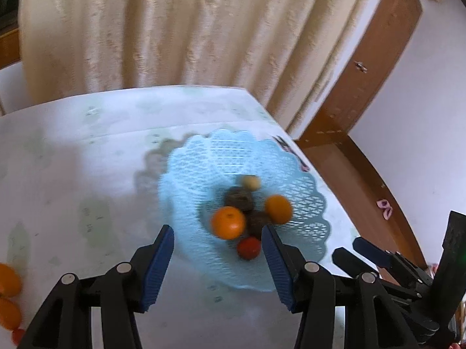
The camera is 224 mm above the table.
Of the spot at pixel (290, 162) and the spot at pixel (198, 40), the spot at pixel (198, 40) is higher.
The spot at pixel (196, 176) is 17 mm above the table.
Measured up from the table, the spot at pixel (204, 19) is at 147 mm.
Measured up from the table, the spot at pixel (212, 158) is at 26 mm.
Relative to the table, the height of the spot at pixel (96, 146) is 0 mm.
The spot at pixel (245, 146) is 40 mm above the table.
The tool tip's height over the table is 104 mm.
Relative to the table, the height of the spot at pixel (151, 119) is 0 mm.
